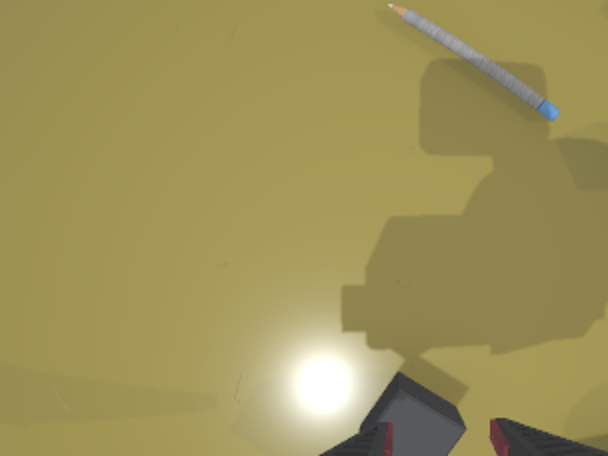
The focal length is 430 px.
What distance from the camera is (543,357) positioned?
173 mm

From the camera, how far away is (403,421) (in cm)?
15.3

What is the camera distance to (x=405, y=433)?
0.500 feet

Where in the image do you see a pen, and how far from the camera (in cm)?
[477, 61], 18.6 cm

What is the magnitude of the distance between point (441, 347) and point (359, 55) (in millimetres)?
149

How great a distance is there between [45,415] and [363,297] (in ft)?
0.718

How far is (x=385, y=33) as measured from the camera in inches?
8.02

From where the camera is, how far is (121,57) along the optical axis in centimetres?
23.6

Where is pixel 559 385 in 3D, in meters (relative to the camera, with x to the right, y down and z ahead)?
(0.119, 0.076, 0.170)

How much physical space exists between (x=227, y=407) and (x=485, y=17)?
0.791ft

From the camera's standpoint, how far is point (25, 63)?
0.841 ft

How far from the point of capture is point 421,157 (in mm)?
194

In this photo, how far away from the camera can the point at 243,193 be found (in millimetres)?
209

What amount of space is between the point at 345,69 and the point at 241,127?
59 millimetres

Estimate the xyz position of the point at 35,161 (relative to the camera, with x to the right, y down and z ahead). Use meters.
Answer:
(-0.177, -0.044, 0.243)

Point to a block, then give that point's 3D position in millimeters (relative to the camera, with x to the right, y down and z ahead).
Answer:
(417, 429), at (42, 79, 152)
